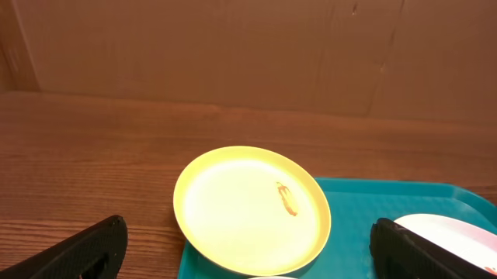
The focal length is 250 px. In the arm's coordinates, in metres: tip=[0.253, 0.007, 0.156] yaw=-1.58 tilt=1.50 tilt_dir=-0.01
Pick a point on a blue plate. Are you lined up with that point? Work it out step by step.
Blue plate: at (365, 201)
Spot straight below the gripper: below the picture
Offset right in the picture ≈ 0.181 m
Offset up in the picture ≈ 0.203 m
Picture right, in the arm's axes = (cos(yaw), sin(yaw)) = (cos(-1.58), sin(-1.58)) = (-0.009, -1.000)
Picture up, in the arm's axes = (-sin(yaw), cos(yaw)) = (1.000, -0.009)
Move = offset right × picture right + offset up × picture up = 0.181 × (-0.009, -1.000) + 0.203 × (1.000, -0.009) = (0.201, -0.183) m
Goal = tip + move = (0.253, 0.007) + (0.201, -0.183) = (0.454, -0.176) m
Distance to move = √(0.201² + (-0.183)²) = 0.272 m
Lined up (within 0.02 m)? 0.272 ≥ 0.02, so no
